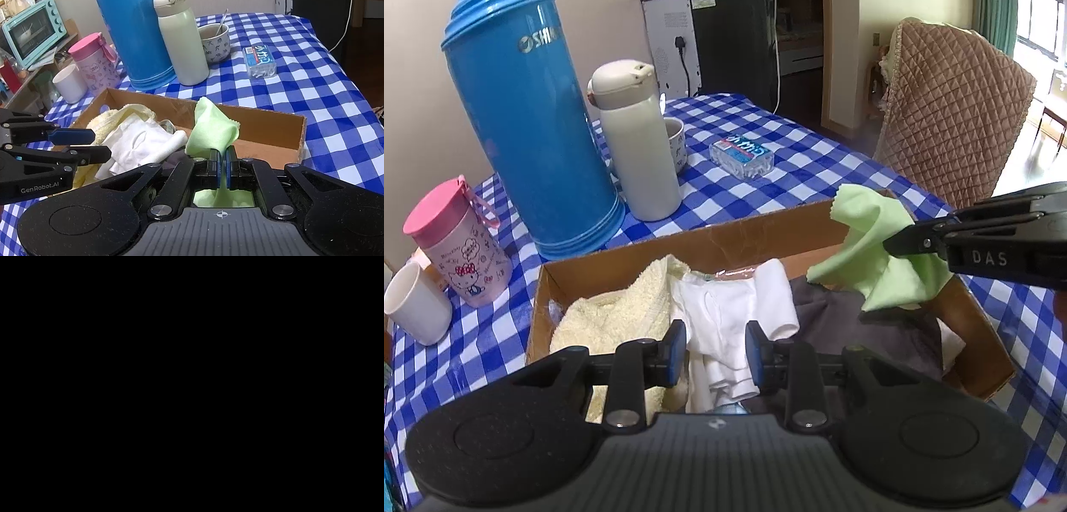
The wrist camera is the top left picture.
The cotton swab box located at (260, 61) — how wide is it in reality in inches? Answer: 2.2
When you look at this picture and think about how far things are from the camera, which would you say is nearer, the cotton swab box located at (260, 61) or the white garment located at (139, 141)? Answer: white garment
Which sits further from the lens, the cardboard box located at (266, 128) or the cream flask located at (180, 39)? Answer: cream flask
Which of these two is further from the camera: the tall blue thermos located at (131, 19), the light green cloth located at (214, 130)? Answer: tall blue thermos
